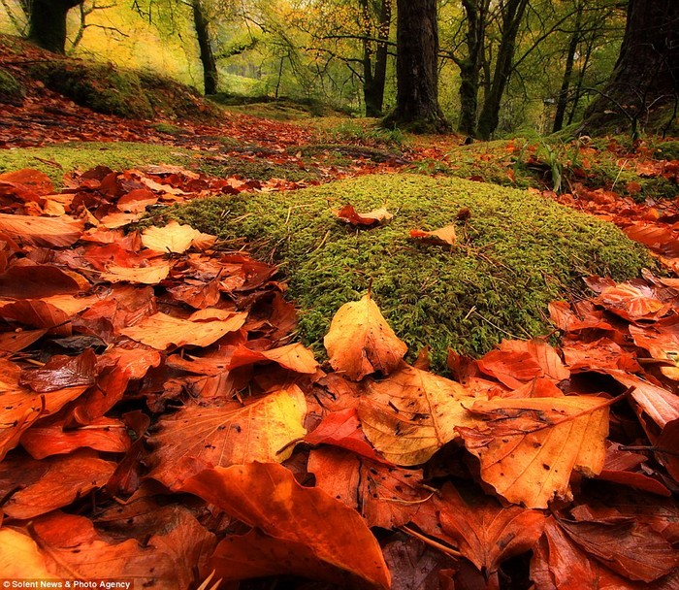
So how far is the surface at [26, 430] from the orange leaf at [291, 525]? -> about 4.8 inches
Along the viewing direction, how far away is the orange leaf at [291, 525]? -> about 6.0 inches
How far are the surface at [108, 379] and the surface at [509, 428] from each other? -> about 7.6 inches
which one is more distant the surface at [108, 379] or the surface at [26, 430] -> the surface at [108, 379]
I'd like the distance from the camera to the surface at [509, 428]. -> about 7.9 inches
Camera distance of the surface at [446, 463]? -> about 8.0 inches
